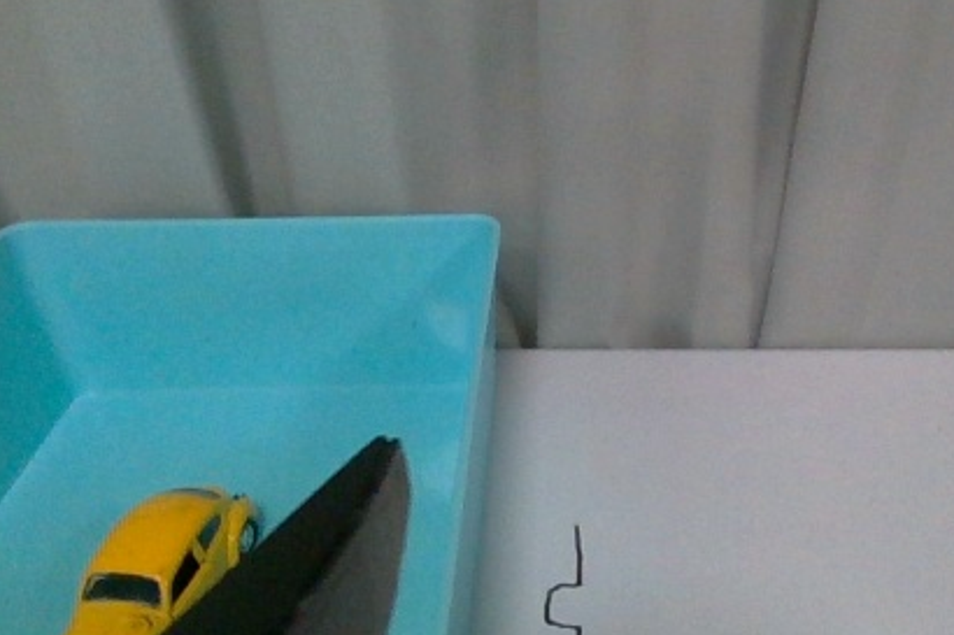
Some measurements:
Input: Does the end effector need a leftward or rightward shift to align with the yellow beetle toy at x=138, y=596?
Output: Left
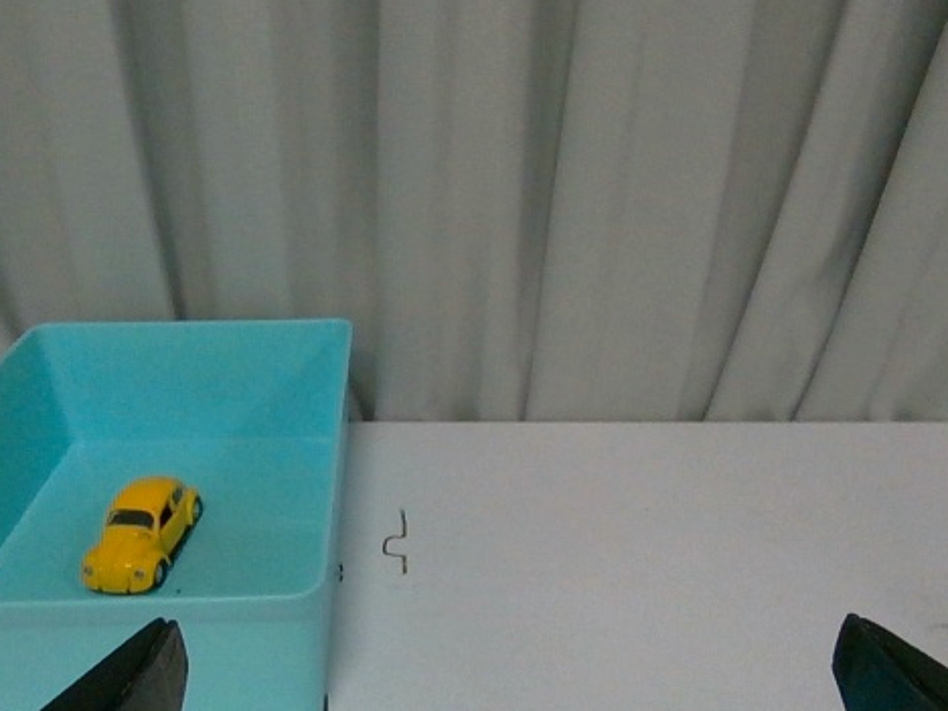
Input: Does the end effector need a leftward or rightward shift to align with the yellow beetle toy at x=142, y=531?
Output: Left
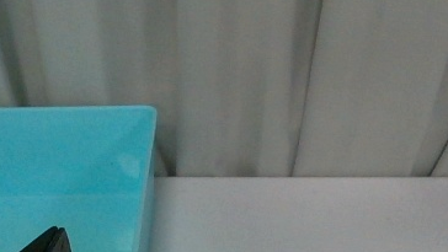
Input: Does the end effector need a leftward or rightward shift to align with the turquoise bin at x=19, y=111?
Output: Left
